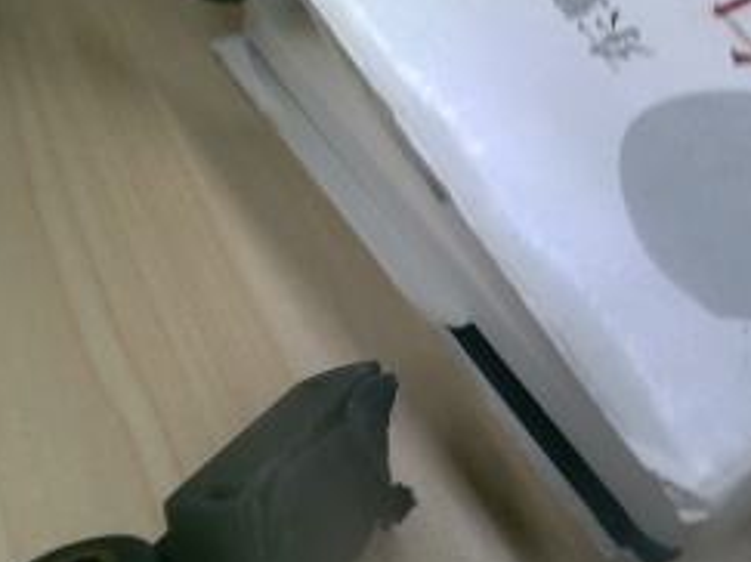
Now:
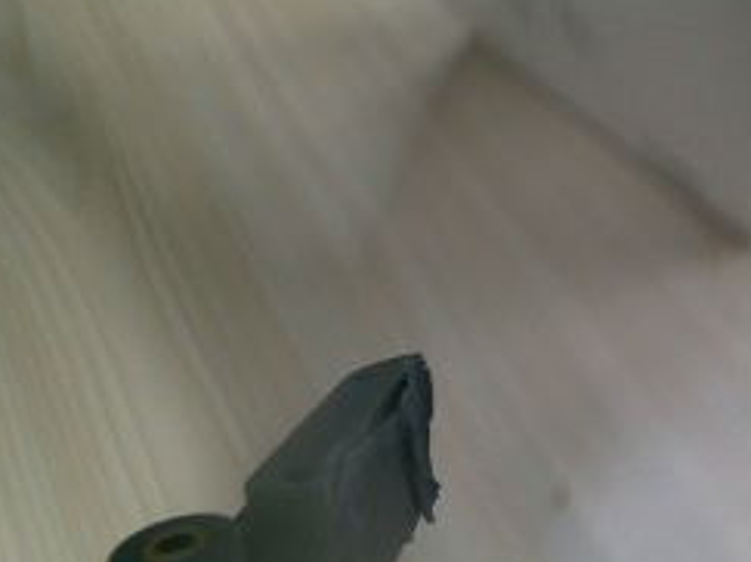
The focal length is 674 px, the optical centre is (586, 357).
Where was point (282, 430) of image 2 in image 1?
hidden
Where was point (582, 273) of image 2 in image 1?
hidden
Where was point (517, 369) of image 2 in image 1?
hidden
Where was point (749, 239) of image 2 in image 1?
out of view
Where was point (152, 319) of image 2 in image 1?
[47, 294]
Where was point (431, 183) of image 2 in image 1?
hidden
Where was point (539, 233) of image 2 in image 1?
hidden
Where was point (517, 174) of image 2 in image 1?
hidden
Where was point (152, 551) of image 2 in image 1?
on the gripper
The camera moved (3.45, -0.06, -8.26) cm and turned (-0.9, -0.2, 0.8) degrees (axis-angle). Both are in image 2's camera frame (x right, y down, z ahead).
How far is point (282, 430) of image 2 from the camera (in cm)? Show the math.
Same point in image 1: hidden, so can't triangulate
Estimated depth ≈ 19.1 cm
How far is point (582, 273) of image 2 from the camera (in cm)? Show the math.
Same point in image 1: hidden, so can't triangulate
Estimated depth ≈ 22.7 cm
